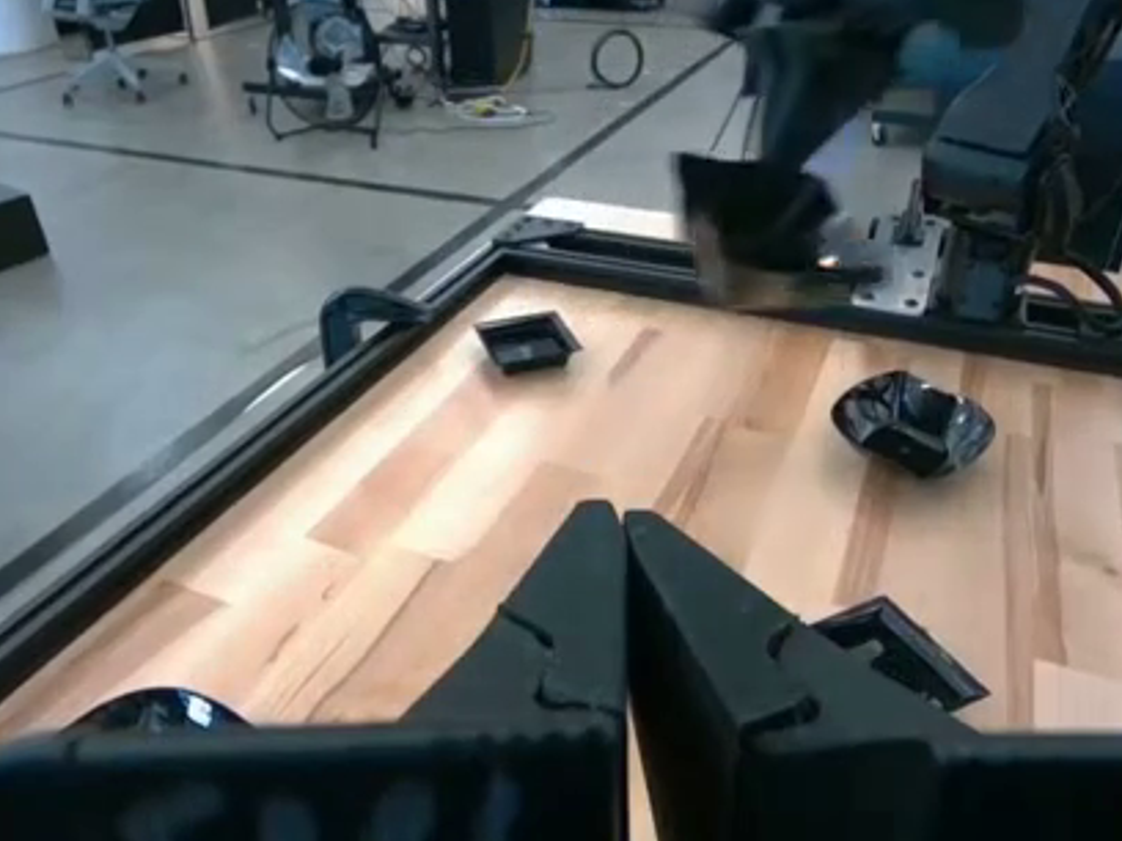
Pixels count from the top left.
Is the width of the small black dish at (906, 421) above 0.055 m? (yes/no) Yes.
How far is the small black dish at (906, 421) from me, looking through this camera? 0.504 m from the camera.
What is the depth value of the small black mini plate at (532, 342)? It's about 0.620 m away.
